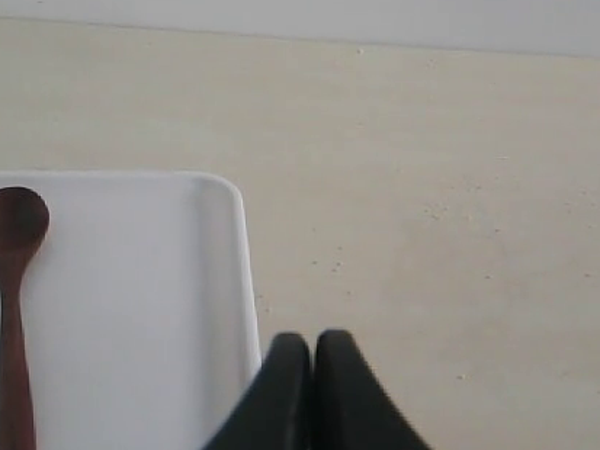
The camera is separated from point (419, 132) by 55.2cm.
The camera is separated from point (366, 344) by 37.0cm.
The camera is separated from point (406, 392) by 34.8cm.
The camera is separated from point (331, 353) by 10.7cm.
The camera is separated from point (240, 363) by 34.8cm.
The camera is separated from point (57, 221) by 42.2cm.
